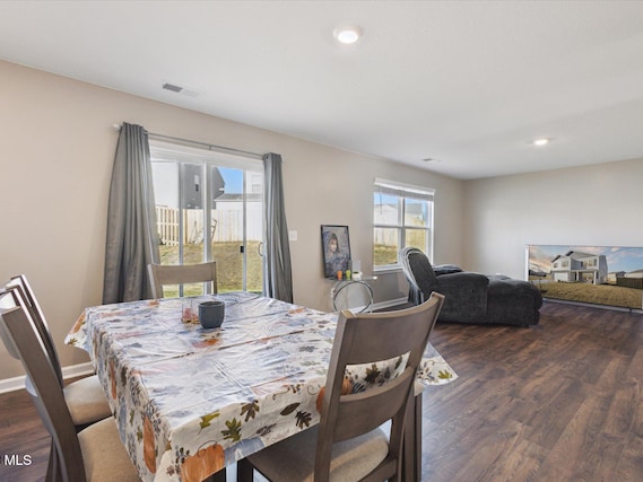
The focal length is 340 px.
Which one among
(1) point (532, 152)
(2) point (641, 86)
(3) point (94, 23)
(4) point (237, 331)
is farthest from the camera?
(1) point (532, 152)

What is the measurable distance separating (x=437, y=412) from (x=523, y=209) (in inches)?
209

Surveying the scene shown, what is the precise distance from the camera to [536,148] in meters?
4.53

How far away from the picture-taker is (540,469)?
1655 mm

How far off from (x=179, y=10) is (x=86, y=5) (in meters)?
0.48

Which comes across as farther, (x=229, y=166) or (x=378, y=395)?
(x=229, y=166)

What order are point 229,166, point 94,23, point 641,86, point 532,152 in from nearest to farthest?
point 94,23
point 641,86
point 229,166
point 532,152

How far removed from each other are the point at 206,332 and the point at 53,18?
6.65ft

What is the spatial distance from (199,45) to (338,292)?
10.8 ft

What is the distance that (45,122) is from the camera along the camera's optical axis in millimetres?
2625

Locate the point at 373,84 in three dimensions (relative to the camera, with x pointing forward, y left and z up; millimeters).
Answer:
(2705, -418, 1257)

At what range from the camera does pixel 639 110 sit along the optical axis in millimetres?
3094

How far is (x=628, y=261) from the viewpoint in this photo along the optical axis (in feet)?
16.2

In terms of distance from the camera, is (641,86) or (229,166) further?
(229,166)

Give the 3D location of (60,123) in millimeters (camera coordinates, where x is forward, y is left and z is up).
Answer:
(2679, 1997, 901)

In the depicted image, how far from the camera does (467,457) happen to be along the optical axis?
1.76 metres

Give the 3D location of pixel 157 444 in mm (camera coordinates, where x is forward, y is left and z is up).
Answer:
(756, 357, -444)

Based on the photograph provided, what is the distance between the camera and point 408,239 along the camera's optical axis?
5941mm

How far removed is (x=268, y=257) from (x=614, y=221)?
5.44 meters

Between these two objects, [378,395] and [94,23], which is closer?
[378,395]

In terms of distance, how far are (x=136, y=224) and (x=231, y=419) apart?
255 cm

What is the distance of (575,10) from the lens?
178cm

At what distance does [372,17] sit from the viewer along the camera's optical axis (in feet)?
6.20
